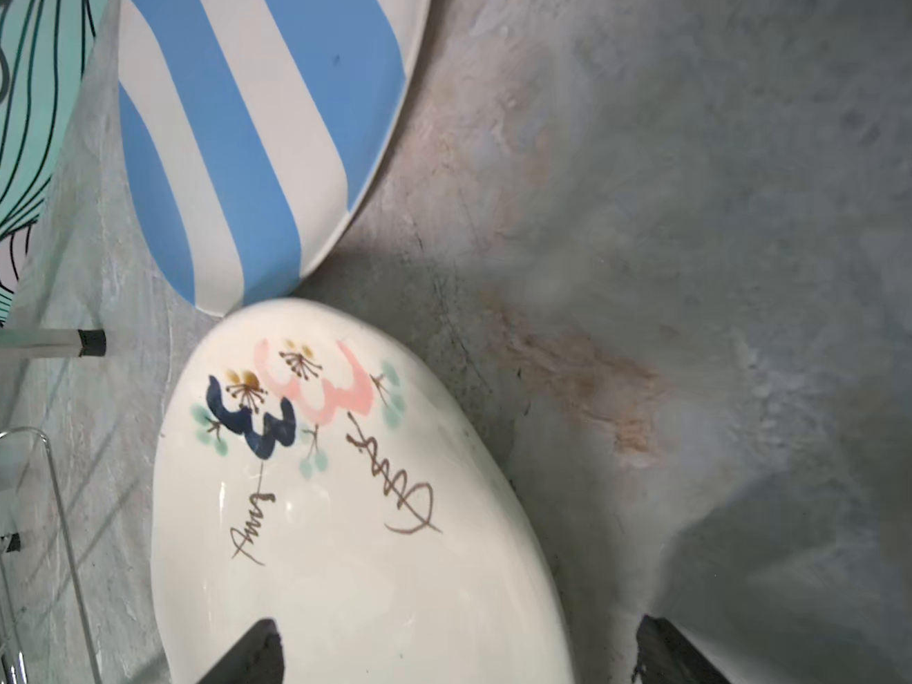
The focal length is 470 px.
- Moving the blue-and-white striped plate at pixel <265, 61> the least distance sideways to touch a side border, which border, left or right, would it touch?
Options: right | left
- left
- Splitting the image down the middle and listing items per half, on which half's list, left or right, does the blue-and-white striped plate at pixel <265, 61> not appear?
Options: right | left
- right
